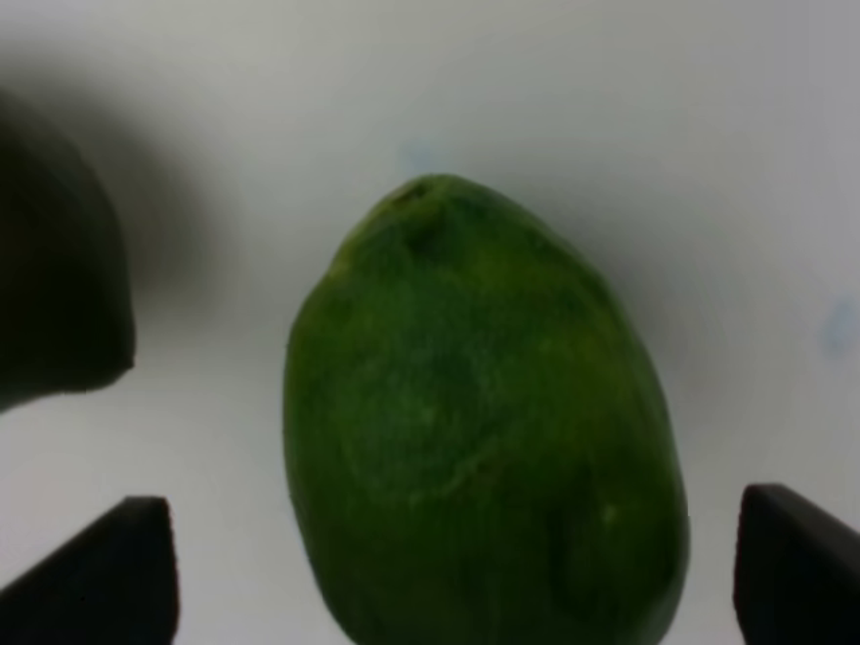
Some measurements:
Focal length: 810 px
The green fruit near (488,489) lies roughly 0.9 centimeters from the fingertips.
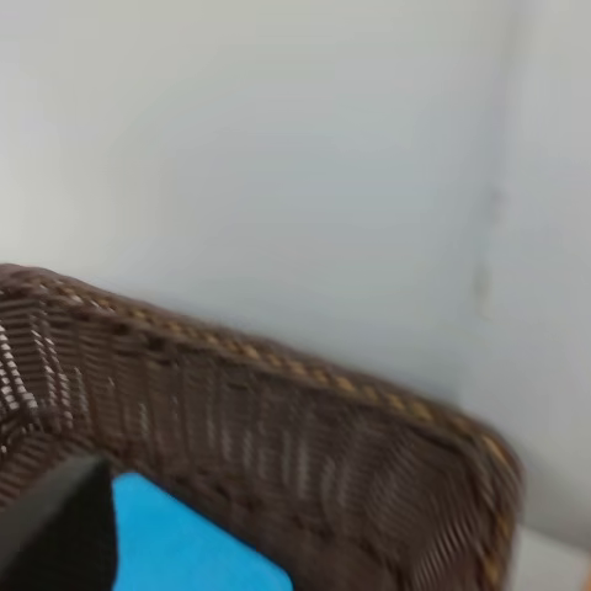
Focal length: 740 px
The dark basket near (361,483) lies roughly 30.2 centimeters from the fingertips.
